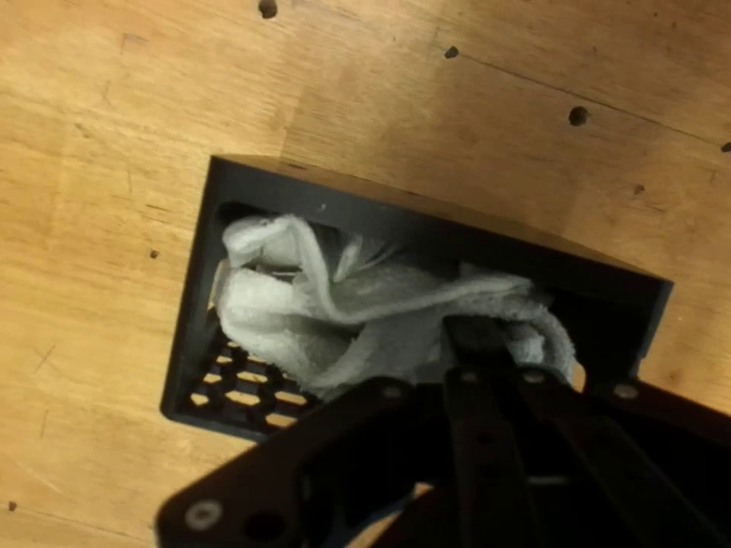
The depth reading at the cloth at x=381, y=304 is 16.5 centimeters.
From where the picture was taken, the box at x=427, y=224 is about 14.8 centimeters away.
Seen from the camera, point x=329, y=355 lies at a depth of 17.8 centimeters.
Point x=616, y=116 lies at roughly 27.3 centimeters from the camera.
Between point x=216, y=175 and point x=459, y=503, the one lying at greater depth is point x=216, y=175.
